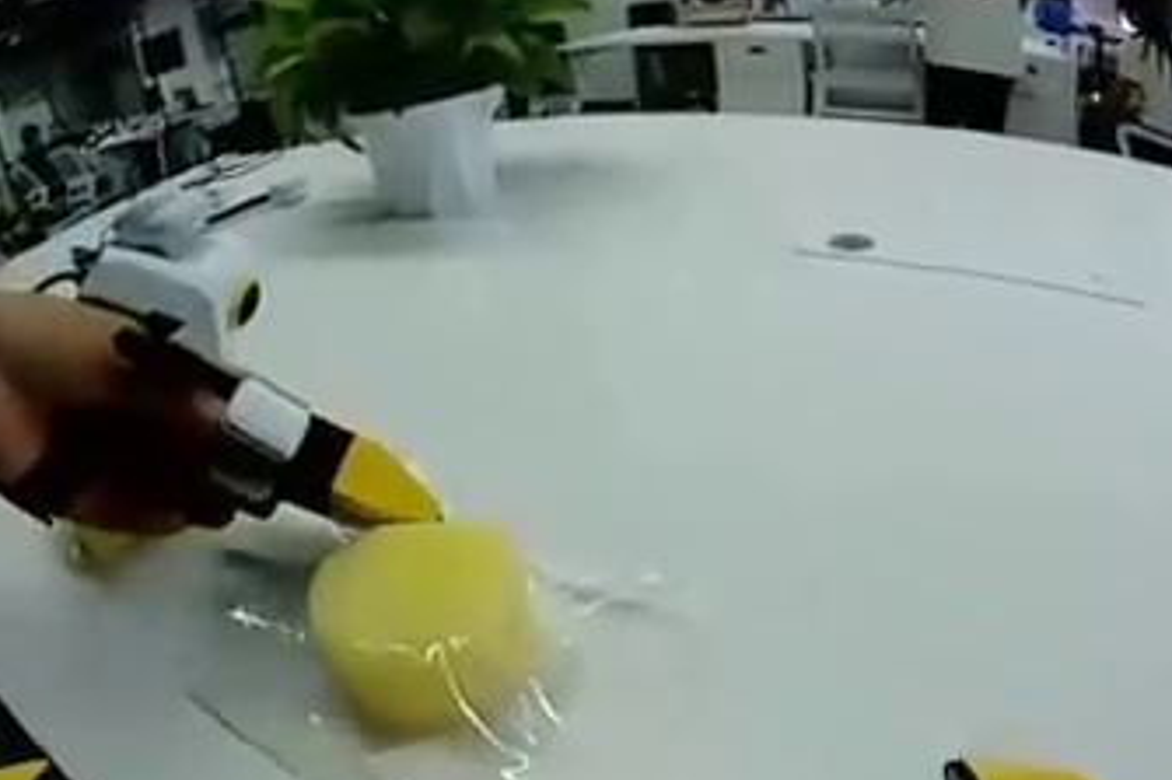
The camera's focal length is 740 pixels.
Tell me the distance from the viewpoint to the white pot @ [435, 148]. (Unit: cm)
Around 72.9 centimeters.
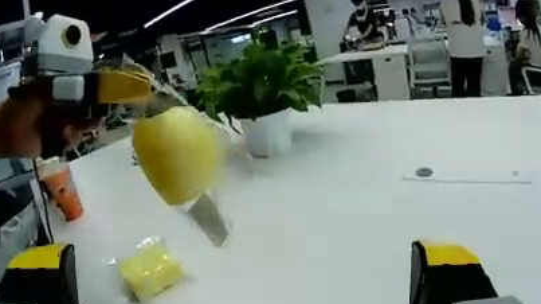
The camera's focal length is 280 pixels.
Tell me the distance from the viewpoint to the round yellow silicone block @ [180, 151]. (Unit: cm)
Around 20.5 centimeters.
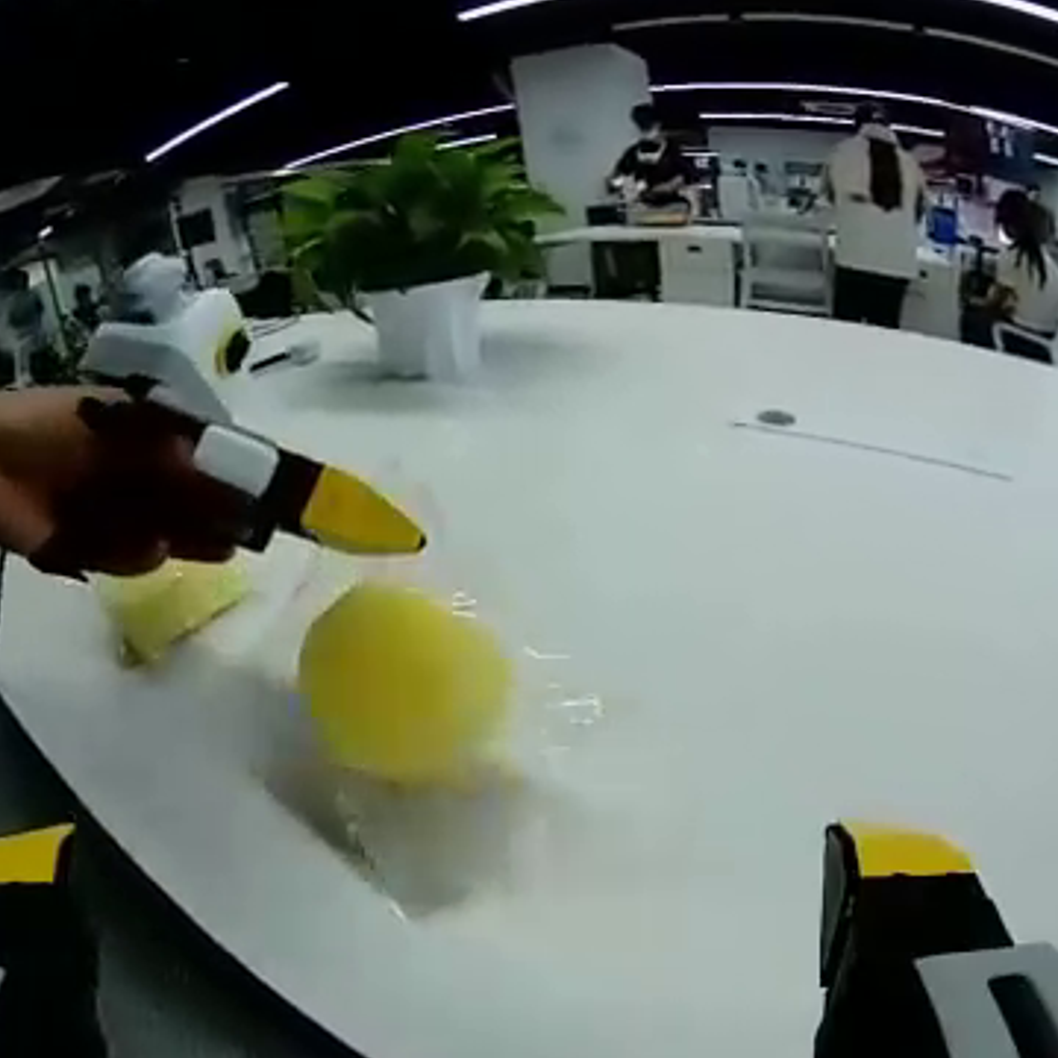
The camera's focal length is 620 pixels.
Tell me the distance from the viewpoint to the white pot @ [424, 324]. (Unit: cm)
Around 74.0 centimeters.
